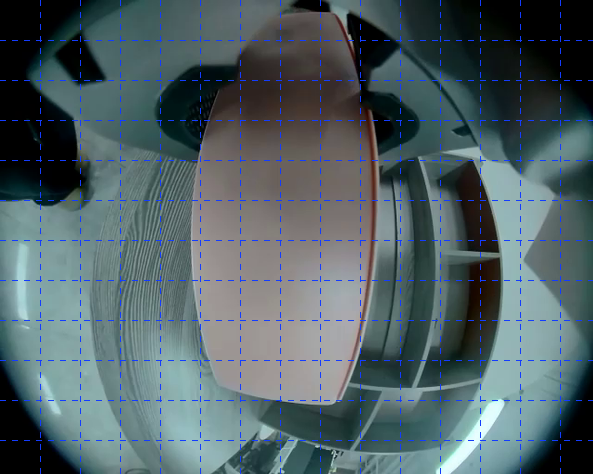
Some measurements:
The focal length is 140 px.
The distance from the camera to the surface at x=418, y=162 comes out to 29.0 centimeters.
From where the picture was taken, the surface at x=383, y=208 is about 41.3 centimeters away.
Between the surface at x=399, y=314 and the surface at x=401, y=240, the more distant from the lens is the surface at x=401, y=240.
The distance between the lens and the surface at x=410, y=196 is 37.4 centimeters.
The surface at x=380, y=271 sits 36.7 centimeters from the camera.
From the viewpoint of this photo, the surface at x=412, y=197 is 35.4 centimeters away.
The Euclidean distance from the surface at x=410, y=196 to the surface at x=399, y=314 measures 36.2 centimeters.
